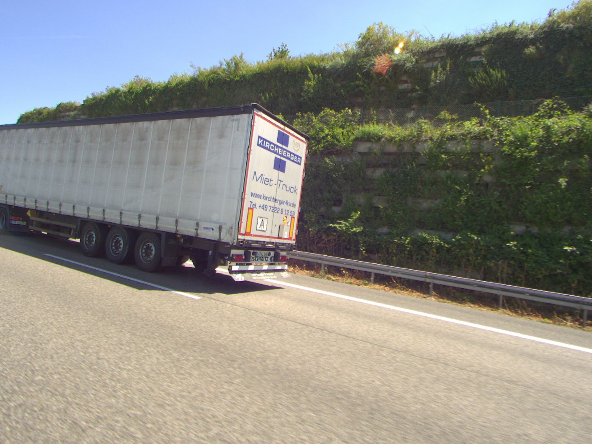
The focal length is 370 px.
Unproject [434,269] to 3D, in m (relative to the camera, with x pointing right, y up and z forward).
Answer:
(5.47, -1.80, 14.50)

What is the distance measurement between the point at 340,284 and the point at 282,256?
12.1ft

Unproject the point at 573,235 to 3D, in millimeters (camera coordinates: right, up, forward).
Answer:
(9449, -464, 12626)

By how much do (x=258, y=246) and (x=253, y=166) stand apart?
1.64 m

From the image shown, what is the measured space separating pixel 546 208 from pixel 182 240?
12.4 meters

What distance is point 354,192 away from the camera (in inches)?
691

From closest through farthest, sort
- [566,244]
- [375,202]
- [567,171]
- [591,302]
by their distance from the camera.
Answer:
[591,302] → [566,244] → [567,171] → [375,202]

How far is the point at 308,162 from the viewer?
852 cm

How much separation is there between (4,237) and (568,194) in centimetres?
1999

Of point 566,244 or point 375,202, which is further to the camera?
point 375,202

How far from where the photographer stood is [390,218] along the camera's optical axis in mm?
15863

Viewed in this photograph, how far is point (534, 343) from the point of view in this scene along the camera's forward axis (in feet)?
23.6

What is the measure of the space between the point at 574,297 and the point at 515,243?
2.38 meters

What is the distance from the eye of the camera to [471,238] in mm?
13473

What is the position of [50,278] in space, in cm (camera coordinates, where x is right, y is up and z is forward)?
(-483, -106, 706)

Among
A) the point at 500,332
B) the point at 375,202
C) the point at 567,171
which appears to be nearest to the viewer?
the point at 500,332

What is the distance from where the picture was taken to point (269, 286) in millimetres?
7611

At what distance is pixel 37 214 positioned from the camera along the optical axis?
13134 mm

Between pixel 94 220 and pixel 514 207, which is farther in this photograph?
pixel 514 207

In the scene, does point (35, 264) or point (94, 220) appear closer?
point (35, 264)

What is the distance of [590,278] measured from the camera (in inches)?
466

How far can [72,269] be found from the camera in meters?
8.42

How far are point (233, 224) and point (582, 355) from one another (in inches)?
276
